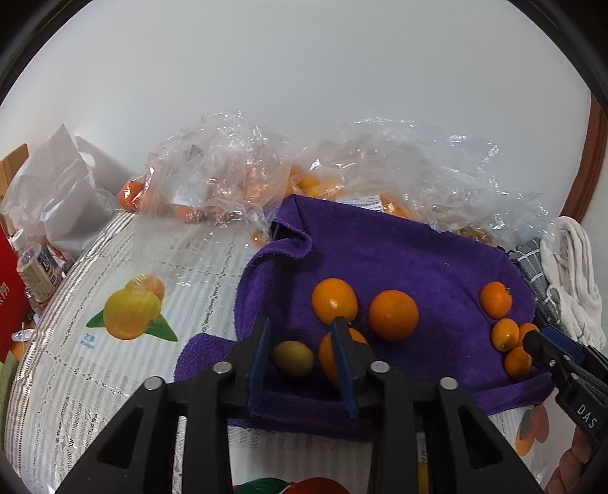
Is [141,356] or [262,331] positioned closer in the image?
[262,331]

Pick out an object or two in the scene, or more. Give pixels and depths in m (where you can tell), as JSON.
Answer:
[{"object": "purple towel", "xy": [399, 255], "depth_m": 0.249}, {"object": "bottle", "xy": [36, 266]}, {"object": "white bag", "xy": [57, 190]}, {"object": "small yellow-green fruit", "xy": [293, 358], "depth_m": 0.124}]

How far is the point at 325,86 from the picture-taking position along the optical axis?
0.253 meters

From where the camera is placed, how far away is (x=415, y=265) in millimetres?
241

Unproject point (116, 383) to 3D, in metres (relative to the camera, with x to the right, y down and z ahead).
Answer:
(-0.124, 0.082, 0.104)

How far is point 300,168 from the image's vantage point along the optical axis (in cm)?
26.6

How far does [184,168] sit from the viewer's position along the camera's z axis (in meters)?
0.219

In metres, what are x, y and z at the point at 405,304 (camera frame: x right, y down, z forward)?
(0.076, 0.031, 0.156)

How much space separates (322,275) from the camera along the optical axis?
0.208 meters

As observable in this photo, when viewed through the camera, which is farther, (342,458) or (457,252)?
(457,252)

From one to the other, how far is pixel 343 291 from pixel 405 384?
0.324ft

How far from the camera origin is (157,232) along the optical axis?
221 mm

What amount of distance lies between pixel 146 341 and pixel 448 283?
11.67 inches

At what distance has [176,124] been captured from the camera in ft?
0.941

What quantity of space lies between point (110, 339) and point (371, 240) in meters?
0.268

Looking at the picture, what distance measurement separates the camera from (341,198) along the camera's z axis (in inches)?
10.22

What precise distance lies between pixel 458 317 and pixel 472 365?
0.054m

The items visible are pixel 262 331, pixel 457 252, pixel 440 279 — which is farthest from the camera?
pixel 457 252
